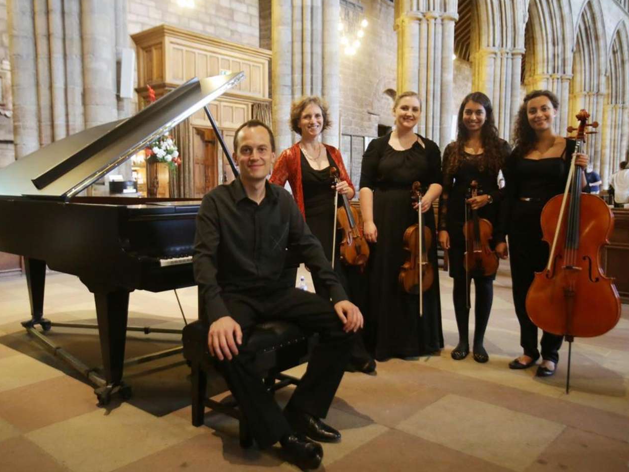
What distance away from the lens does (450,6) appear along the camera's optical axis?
1165 centimetres

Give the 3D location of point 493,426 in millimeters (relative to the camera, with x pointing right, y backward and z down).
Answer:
(818, -2341, 869)

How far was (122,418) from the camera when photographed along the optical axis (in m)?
2.44

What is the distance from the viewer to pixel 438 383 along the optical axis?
2871 mm

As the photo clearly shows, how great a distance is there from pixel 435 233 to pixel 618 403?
1345mm

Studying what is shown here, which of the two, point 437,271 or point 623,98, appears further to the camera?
point 623,98

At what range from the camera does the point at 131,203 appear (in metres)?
4.04

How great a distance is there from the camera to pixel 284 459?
2045mm

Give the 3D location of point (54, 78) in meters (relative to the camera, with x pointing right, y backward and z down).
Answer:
(-3.25, -6.35, -1.97)

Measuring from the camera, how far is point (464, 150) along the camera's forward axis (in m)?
3.24

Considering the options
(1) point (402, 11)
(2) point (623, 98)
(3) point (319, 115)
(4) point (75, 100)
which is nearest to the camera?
(3) point (319, 115)

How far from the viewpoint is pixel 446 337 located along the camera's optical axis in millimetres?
3826

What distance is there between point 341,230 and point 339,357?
115 cm

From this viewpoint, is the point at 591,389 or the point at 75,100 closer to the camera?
the point at 591,389

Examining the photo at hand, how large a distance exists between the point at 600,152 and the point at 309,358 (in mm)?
27340

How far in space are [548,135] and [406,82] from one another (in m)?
9.03

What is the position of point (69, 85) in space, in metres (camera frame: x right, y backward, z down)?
(-3.11, -6.44, -1.91)

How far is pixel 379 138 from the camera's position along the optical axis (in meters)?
3.40

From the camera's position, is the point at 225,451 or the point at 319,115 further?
the point at 319,115

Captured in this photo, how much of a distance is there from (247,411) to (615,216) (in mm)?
4780

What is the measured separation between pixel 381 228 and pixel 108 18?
5372 millimetres

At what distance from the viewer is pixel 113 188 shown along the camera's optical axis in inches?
259

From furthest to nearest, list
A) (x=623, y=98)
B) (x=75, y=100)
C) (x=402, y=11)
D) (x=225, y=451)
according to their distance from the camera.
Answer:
(x=623, y=98) → (x=402, y=11) → (x=75, y=100) → (x=225, y=451)
